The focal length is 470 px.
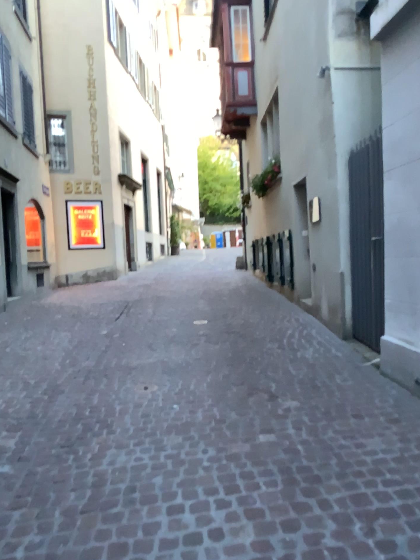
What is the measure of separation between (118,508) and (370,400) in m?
1.98

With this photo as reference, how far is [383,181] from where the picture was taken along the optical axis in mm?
3892

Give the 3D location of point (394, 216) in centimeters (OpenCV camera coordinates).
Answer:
(147, -50, 372)

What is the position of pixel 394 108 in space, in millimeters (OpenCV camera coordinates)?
(1430, -1324, 3612)

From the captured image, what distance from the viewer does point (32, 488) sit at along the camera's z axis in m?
2.54

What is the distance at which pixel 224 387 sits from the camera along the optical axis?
12.8ft

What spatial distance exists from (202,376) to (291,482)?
186 centimetres

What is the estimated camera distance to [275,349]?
4.97 metres

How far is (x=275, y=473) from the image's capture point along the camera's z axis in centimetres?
250

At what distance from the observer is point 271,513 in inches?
85.4

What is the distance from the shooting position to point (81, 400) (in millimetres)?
3810

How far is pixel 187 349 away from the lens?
5.00m

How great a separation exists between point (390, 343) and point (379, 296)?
547mm

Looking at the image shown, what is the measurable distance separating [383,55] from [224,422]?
313 centimetres

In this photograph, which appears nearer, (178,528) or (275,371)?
(178,528)

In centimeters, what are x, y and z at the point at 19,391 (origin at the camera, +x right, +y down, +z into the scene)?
(-162, 95, 398)

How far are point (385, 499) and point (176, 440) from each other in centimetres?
131

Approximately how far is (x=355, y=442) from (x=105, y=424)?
171 cm

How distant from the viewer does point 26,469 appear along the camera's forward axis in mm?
2772
